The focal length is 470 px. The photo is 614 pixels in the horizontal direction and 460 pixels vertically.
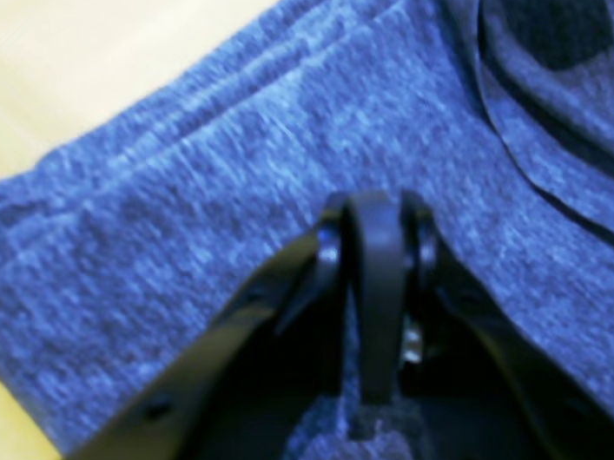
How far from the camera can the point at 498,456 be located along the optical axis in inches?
2.49

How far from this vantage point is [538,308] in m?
0.135

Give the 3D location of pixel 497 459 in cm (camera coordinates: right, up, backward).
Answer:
(2.8, -3.4, -6.4)

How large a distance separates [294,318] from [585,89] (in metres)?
0.142

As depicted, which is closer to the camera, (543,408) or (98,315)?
(543,408)

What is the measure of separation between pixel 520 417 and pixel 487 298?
0.028m

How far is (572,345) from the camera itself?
0.129m

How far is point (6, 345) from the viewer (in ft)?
0.388

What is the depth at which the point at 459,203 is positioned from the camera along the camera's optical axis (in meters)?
0.146

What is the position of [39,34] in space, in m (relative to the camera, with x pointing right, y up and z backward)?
(-0.083, 0.062, -0.167)

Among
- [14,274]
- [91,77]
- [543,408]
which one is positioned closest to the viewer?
[543,408]

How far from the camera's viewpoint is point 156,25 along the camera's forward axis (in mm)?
170

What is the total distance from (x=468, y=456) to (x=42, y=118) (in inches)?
6.00

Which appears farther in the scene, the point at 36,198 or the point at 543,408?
the point at 36,198

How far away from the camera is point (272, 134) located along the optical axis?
0.135m

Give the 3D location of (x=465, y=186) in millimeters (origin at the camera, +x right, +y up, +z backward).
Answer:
(51, 14, -147)

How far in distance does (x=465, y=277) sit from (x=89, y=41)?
0.475ft

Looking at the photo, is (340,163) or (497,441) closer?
(497,441)

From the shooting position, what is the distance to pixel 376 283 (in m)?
0.091

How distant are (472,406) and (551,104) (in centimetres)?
12.3

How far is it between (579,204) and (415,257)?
0.089m

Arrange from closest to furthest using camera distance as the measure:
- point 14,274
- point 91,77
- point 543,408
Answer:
point 543,408
point 14,274
point 91,77

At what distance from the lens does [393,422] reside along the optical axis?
0.118 m
